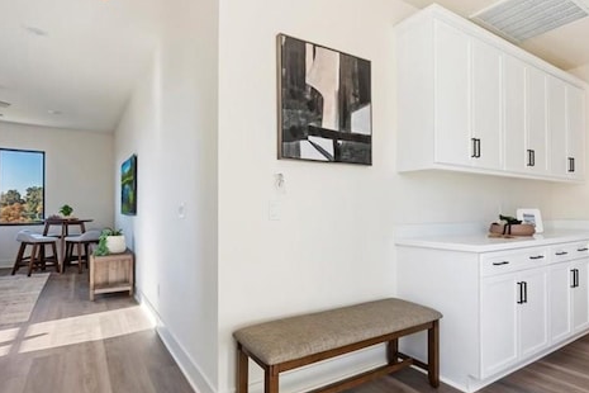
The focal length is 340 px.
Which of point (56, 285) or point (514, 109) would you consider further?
point (56, 285)

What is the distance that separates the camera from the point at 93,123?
6107mm

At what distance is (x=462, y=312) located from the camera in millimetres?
2045

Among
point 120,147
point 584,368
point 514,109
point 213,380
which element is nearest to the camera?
point 213,380

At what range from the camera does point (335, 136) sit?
6.95 ft

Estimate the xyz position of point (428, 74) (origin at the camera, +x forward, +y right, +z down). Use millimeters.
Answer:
(2276, 866, -790)

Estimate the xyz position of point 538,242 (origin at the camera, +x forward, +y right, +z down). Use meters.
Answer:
(2.35, 1.64, 0.32)

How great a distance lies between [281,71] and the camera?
6.29 feet

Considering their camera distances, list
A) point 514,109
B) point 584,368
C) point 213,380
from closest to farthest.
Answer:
1. point 213,380
2. point 584,368
3. point 514,109

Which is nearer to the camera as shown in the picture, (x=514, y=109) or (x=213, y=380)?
(x=213, y=380)

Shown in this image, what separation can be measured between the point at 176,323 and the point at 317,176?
148 cm

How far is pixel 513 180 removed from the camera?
3.48 m

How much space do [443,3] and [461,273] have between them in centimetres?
195

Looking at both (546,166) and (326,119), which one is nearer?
(326,119)

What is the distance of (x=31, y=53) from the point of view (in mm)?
3301

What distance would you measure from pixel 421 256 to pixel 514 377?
950mm

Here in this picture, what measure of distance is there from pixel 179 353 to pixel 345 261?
131 centimetres

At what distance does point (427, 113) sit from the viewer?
2.28 m

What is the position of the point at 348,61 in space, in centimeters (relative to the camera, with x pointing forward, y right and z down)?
(221, 34, -85)

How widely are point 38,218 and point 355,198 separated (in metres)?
6.69

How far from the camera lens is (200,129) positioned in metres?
2.02

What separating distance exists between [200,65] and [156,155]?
54.5 inches

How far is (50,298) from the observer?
3.84m
